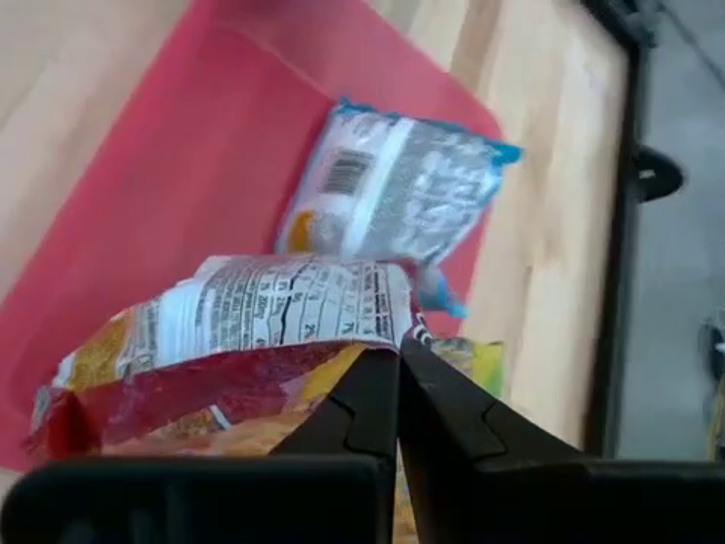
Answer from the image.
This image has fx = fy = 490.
how much deeper in the frame is point (656, 162) than point (500, 316)
approximately 123 mm
Between point (686, 299) and point (62, 330), how far is it?
approximately 2910 mm
Would you say point (700, 454) or point (62, 330) is farther from the camera?
point (700, 454)
Which one's nearer, point (553, 286) or point (660, 340)?
point (553, 286)
Along the viewing direction, how far away is point (686, 299)?
approximately 2519 mm
Tell me the distance between point (700, 454) and point (553, 286).
approximately 2530 mm
